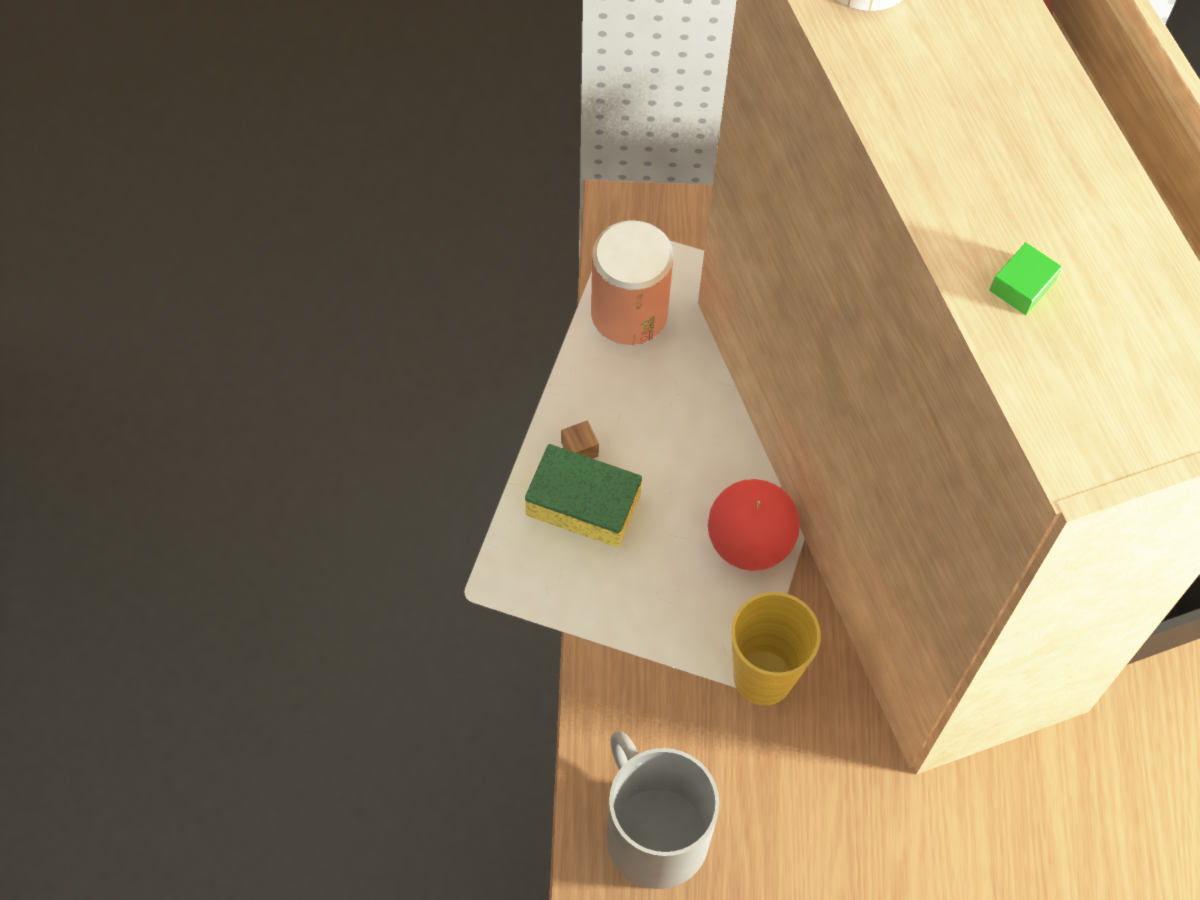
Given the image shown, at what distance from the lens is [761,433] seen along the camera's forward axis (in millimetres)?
1709

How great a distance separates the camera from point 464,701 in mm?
2362

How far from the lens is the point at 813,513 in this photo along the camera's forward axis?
162.4cm

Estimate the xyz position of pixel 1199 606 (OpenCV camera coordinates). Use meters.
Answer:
(0.517, 0.135, 1.592)

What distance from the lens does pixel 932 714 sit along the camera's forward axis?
1.473 metres

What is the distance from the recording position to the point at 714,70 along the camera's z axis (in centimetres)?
209.2

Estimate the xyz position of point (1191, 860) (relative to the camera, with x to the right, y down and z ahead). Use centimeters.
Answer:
(49.7, 34.5, 155.3)

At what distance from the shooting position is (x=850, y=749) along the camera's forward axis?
1590 mm

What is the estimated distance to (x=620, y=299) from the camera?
168.7 cm

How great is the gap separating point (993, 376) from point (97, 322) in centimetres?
173.7

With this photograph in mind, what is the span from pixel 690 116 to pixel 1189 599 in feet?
2.851

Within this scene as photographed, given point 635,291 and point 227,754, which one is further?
point 227,754

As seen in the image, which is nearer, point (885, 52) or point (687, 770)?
point (885, 52)

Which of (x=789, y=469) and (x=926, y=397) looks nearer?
(x=926, y=397)

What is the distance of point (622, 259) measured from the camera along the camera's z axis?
1.677m

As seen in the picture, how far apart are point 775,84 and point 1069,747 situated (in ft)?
2.091

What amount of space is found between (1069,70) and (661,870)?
689 mm
